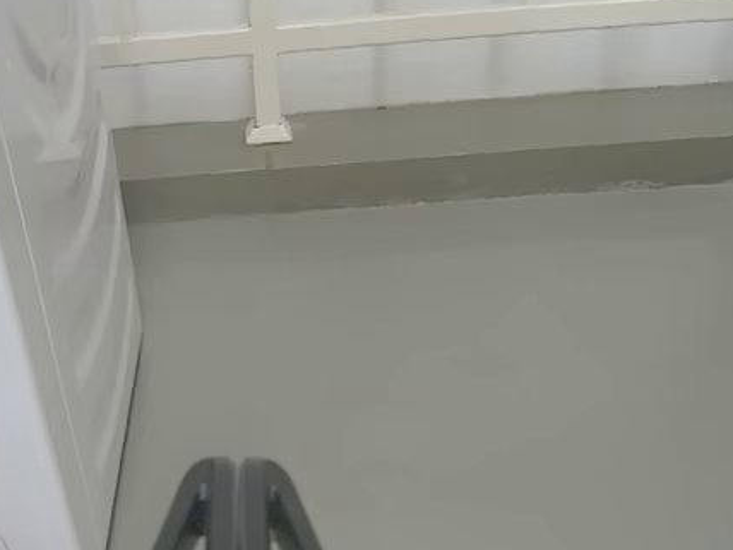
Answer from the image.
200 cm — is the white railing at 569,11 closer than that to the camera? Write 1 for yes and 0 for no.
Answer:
1
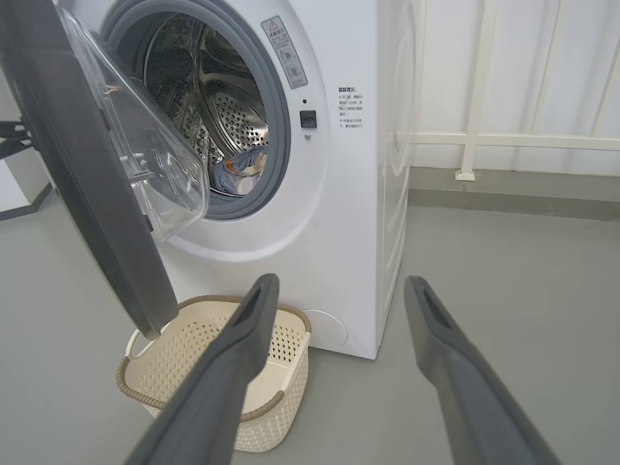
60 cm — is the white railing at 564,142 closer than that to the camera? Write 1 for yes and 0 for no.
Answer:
0
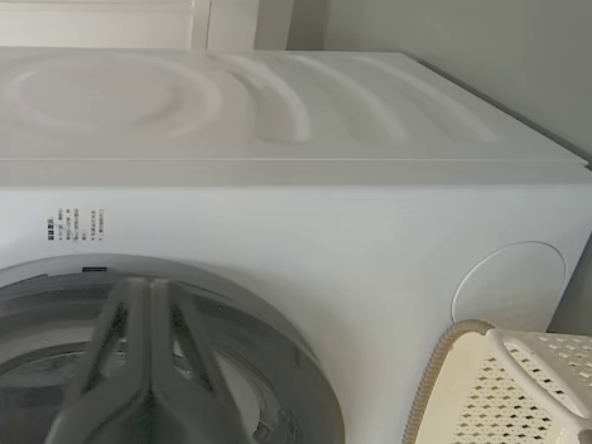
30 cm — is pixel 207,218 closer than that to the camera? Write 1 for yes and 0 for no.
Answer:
0
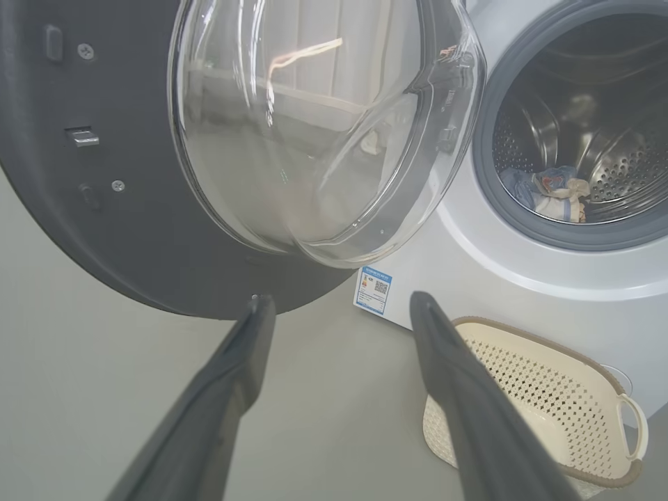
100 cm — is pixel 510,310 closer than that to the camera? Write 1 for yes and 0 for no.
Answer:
1
